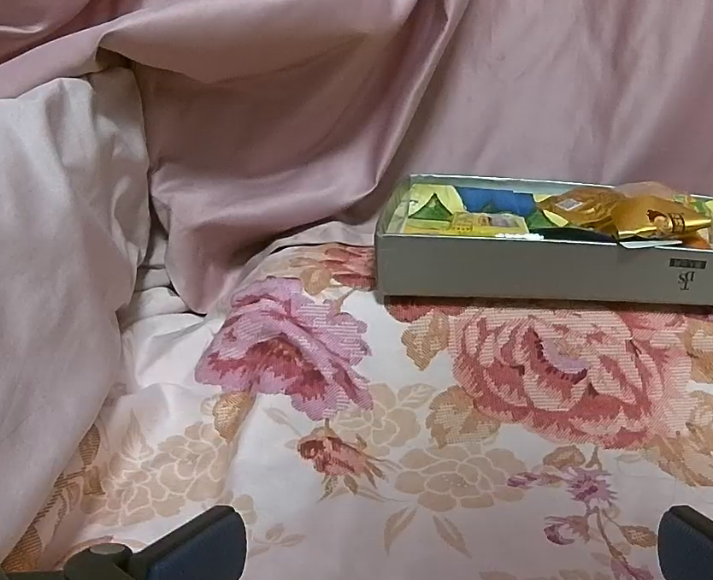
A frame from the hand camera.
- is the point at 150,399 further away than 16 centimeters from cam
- Yep
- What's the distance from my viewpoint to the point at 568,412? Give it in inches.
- 13.6 inches
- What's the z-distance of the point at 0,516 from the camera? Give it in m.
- 0.197 meters
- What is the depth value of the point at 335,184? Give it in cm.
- 53.2 centimeters
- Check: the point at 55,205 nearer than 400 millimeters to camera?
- Yep
